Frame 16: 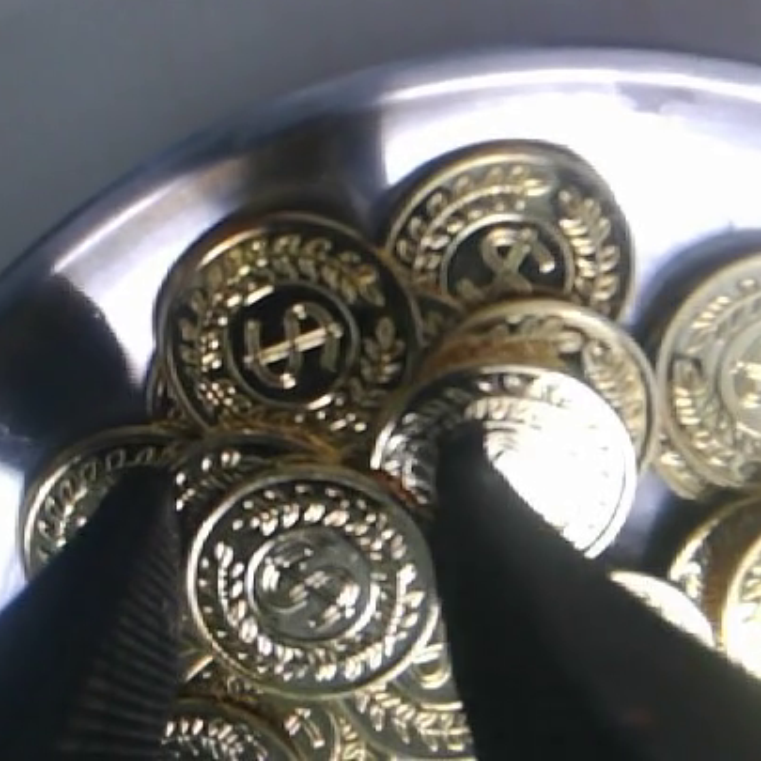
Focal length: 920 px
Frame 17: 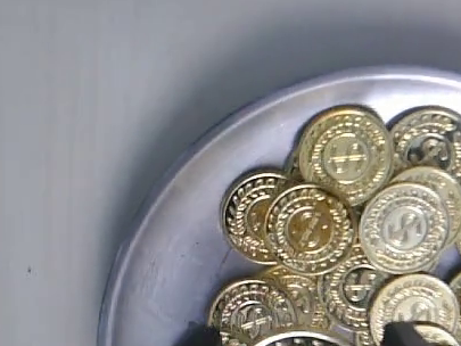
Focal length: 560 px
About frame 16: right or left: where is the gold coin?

right

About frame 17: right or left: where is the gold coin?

right

